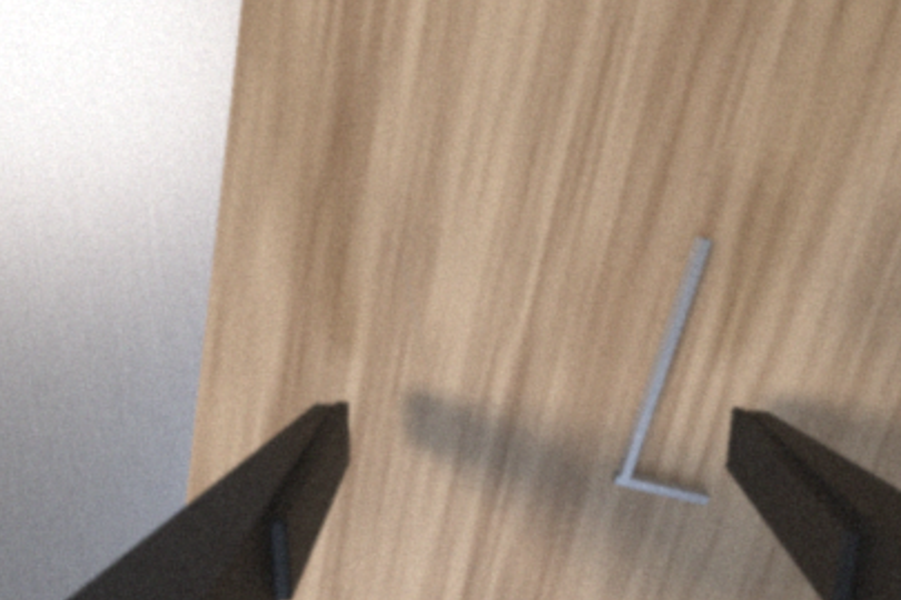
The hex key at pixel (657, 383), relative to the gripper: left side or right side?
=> Going by the photo, right.
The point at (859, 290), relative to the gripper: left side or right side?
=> Going by the photo, right.
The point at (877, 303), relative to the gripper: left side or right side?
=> Going by the photo, right.
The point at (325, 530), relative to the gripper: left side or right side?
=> Going by the photo, left.
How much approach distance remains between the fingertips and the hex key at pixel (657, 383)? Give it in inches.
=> Approx. 0.6 in.
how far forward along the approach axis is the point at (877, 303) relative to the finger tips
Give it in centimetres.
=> Looks like 1.9 cm.
